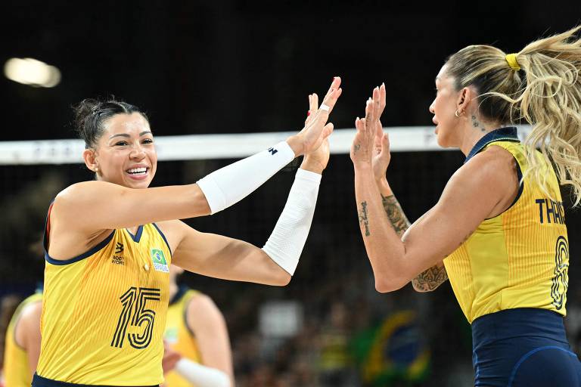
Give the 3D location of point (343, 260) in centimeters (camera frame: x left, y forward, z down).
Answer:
(-70, 1941, 89)

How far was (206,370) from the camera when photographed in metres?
8.70

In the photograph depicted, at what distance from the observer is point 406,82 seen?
20906 millimetres

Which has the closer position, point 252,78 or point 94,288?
point 94,288

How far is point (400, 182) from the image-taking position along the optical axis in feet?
63.4

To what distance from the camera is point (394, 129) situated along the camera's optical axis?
37.1ft

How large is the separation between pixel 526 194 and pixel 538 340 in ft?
1.79

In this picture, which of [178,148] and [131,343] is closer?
[131,343]

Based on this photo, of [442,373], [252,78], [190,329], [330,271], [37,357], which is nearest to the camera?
[37,357]

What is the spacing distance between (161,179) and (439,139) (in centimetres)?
1493

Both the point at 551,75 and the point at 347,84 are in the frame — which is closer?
the point at 551,75

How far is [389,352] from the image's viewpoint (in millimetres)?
15625

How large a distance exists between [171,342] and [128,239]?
160 inches

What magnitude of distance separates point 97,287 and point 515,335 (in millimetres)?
1570

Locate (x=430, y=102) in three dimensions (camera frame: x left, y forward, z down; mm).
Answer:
(-1938, 20344, -1266)

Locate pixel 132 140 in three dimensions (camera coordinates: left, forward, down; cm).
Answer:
(65, 602, -22)

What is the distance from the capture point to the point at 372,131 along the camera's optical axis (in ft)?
18.5

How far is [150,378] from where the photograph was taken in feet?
18.2

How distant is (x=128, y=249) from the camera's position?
18.7ft

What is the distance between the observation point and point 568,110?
5.19 meters

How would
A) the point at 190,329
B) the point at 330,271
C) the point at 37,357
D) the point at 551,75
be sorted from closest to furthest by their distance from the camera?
the point at 551,75 < the point at 37,357 < the point at 190,329 < the point at 330,271

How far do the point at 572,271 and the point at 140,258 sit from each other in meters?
12.9

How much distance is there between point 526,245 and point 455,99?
2.78 ft
